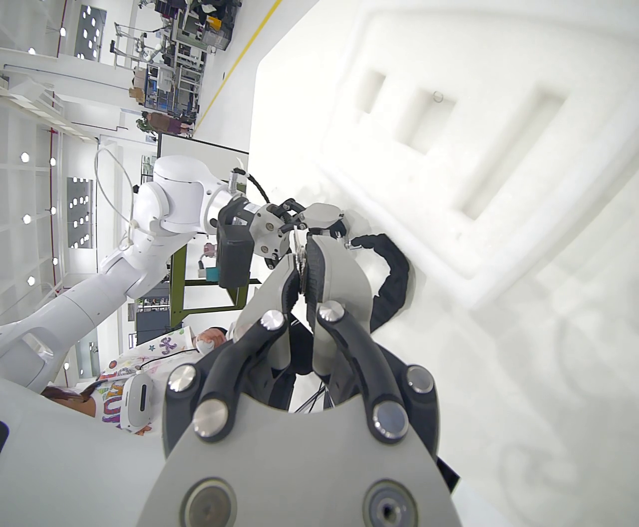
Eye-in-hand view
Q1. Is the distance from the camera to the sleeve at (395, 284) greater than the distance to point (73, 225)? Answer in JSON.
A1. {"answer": false}

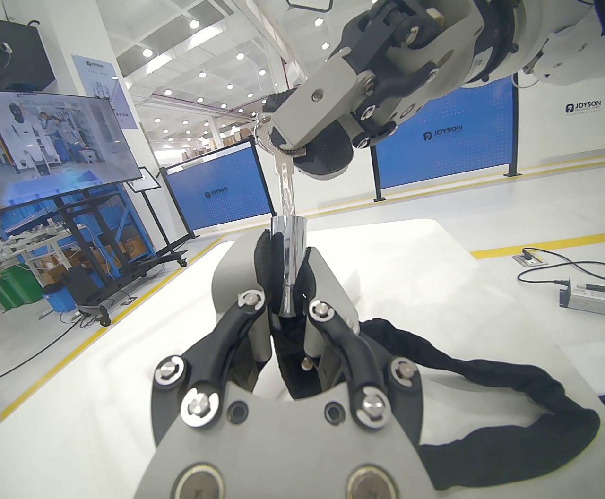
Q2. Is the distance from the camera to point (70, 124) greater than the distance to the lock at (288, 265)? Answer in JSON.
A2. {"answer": true}

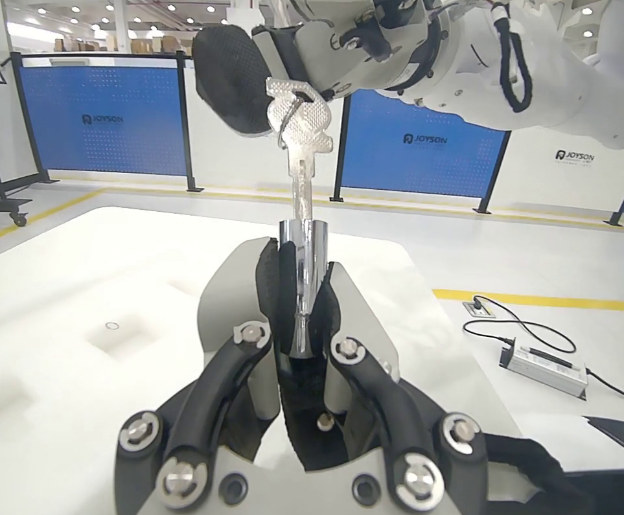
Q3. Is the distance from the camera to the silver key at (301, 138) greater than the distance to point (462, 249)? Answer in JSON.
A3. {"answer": false}

